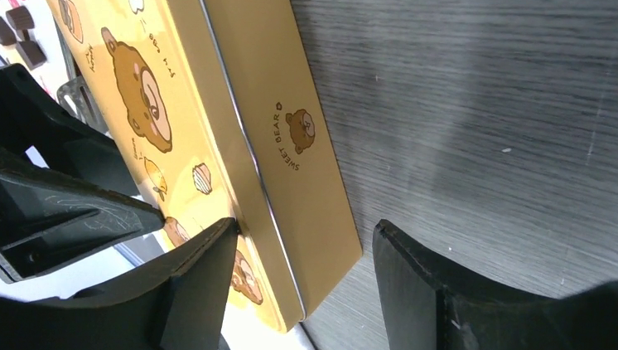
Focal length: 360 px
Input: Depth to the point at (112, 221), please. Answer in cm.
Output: Somewhere near 20.7 centimeters.
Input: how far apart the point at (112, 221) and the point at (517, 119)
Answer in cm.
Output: Straight line: 20.9 centimeters.
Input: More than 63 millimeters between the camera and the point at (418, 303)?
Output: yes
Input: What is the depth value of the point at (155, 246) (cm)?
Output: It's about 56.2 centimeters away.
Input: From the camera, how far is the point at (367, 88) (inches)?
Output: About 5.7 inches.
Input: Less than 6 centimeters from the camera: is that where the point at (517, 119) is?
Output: no
